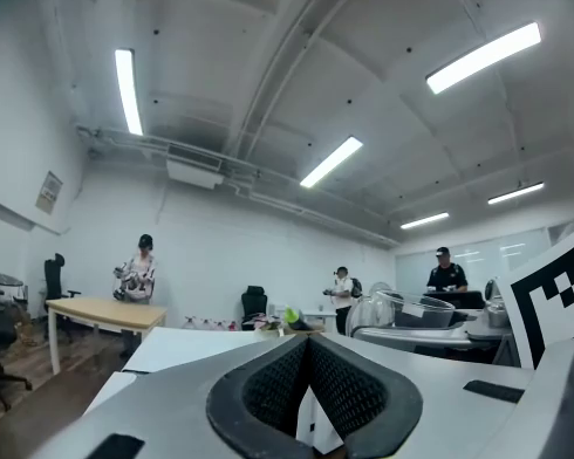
(1) Figure out whether the spot at (x=226, y=115) or the spot at (x=319, y=302) is nearer the camera.
A) the spot at (x=226, y=115)
B) the spot at (x=319, y=302)
Solution: A)
(2) When you look at this photo, can you tell me which of the two, the spot at (x=274, y=266) or the spot at (x=221, y=122), is positioned farther away from the camera that took it?
A) the spot at (x=221, y=122)
B) the spot at (x=274, y=266)
Solution: B)
(3) Check whether the distance from the camera to the spot at (x=157, y=144) is below 4 meters.
A) No
B) Yes
Solution: B)
(4) What's nearer the camera in this picture, the spot at (x=374, y=182) or the spot at (x=361, y=220)?
A) the spot at (x=374, y=182)
B) the spot at (x=361, y=220)
Solution: A)
(5) How far is the spot at (x=157, y=144) to the spot at (x=374, y=182)?
A) 7.1 meters
B) 4.5 meters
Solution: B)
